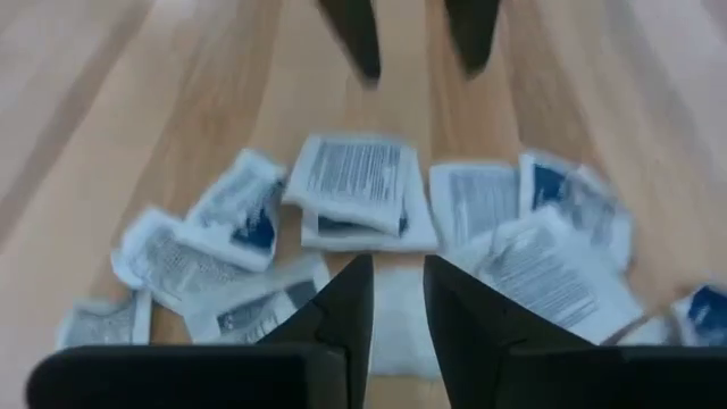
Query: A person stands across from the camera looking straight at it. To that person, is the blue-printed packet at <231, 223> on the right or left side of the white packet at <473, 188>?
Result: right
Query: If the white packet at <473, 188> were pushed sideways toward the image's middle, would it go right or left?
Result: left
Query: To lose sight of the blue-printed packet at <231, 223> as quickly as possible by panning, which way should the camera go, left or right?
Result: right
